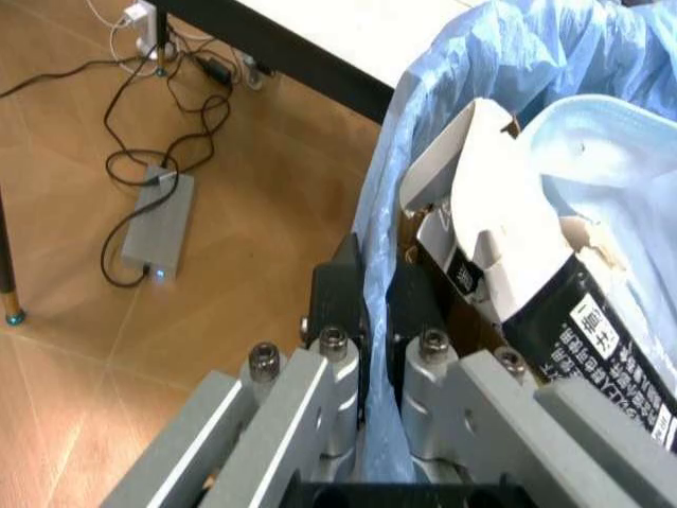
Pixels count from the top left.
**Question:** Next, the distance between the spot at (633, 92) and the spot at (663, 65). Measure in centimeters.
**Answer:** 1.1 cm

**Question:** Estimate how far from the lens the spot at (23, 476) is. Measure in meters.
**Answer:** 0.688 m

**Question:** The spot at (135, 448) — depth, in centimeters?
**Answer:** 77.0 cm

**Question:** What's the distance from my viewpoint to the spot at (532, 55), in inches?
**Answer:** 5.3 in

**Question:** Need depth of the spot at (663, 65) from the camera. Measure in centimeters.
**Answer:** 13.9 cm

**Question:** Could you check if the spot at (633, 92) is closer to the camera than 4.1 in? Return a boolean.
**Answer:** false

